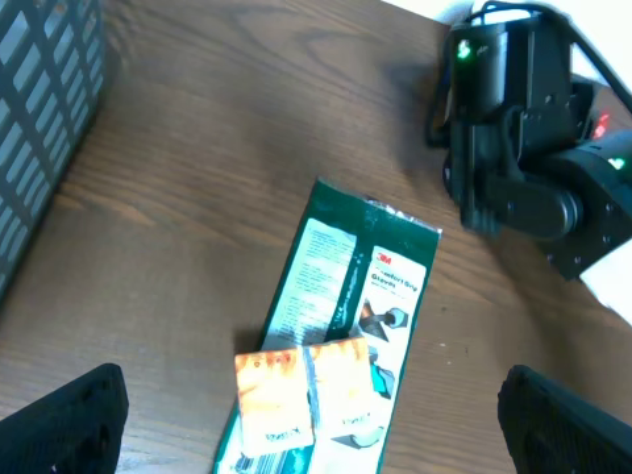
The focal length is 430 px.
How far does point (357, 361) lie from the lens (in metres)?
0.354

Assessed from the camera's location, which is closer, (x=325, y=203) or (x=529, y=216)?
(x=529, y=216)

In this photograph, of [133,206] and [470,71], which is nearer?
[470,71]

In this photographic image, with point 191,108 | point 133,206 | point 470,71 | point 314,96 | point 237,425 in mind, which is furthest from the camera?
point 314,96

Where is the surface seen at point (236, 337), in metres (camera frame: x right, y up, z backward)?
(-0.070, -0.088, -0.374)

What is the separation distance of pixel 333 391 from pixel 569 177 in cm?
22.7

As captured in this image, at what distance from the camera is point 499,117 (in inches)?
10.75

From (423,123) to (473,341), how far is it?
24.9cm

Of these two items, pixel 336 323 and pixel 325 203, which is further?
pixel 325 203

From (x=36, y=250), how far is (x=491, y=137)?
0.364 meters

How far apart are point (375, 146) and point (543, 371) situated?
29.6 cm

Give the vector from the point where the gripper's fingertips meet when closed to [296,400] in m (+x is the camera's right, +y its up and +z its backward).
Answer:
(-0.013, -0.095, -0.239)

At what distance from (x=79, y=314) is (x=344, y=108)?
0.330 meters

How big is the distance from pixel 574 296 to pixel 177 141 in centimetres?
46.3

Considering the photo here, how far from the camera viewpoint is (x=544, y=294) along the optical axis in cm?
47.5

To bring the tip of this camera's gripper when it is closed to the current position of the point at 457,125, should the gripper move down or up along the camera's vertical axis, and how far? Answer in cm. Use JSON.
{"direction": "up", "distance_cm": 11.2}

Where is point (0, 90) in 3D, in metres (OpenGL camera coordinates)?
(-0.165, 0.077, -0.220)

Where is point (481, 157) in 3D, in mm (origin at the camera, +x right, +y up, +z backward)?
(112, 54, -290)

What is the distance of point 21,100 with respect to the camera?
0.803 ft

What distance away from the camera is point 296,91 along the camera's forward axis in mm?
463

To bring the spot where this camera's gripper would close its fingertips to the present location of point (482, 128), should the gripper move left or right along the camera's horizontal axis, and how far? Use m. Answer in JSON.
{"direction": "right", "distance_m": 0.112}

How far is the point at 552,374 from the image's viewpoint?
0.449 meters

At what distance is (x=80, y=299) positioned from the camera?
34.9cm

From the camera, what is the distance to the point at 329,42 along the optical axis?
1.620 feet

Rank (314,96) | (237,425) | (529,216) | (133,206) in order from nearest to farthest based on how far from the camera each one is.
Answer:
(529,216) → (237,425) → (133,206) → (314,96)

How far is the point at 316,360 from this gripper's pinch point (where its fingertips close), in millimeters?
260

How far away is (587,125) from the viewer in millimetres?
332
